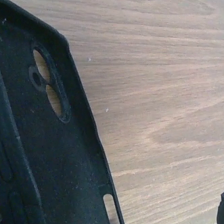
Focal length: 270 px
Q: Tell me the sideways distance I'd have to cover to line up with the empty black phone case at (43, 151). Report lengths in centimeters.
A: left 2.8cm
